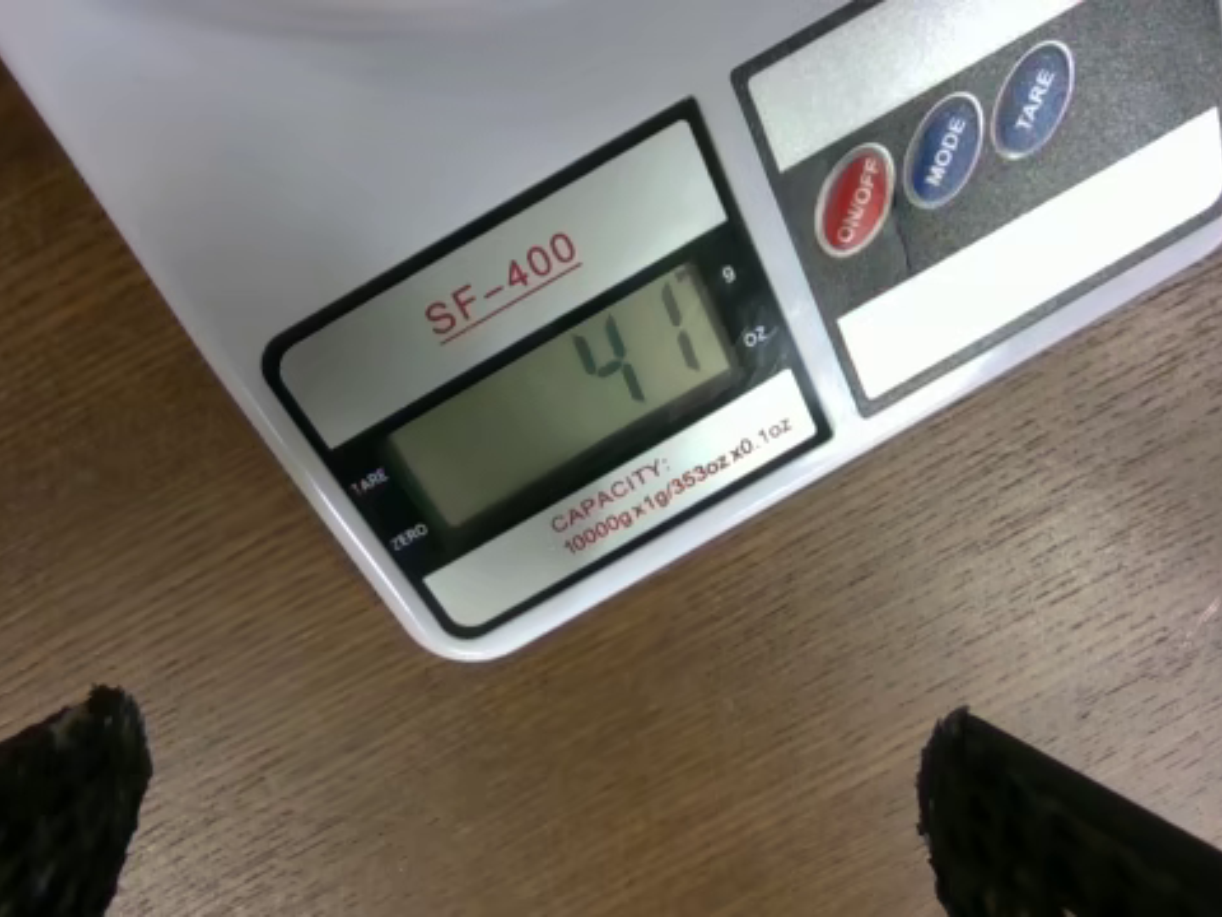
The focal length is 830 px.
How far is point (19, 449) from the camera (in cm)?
13.2
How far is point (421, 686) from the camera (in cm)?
15.1
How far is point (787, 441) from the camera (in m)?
0.129
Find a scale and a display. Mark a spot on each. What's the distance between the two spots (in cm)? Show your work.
Scale: at (589, 253), depth: about 11.4 cm
Display: at (640, 355), depth: about 12.0 cm
Offset in the image plane: about 1.5 cm
Depth offset = 12.0 - 11.4 = 0.6 cm
Total distance = sqrt(offset in the image plane^2 + depth offset^2) = sqrt(1.5^2 + 0.6^2) = 1.6 cm
